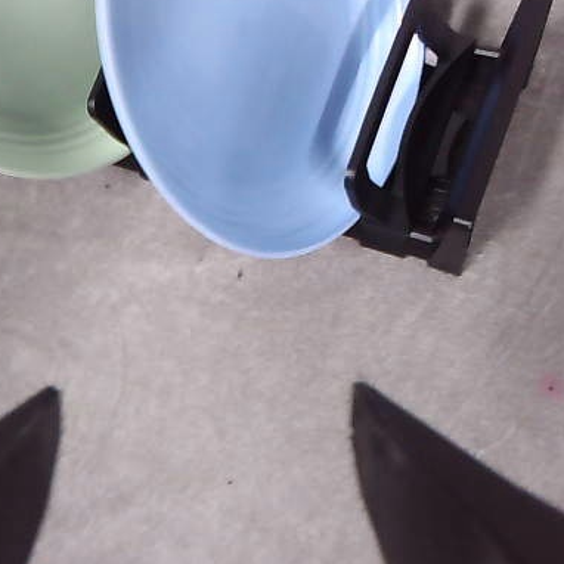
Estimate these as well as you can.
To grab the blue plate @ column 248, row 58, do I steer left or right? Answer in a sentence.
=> In this image, the blue plate @ column 248, row 58 sits on the gripper's right.
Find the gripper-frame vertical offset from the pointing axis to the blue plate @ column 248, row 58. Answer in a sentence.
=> Measured in the wrist cam image, the blue plate @ column 248, row 58's vertical distance from the end effector's aim line is 43 millimetres up.
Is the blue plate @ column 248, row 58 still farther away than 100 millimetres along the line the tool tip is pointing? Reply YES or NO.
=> YES
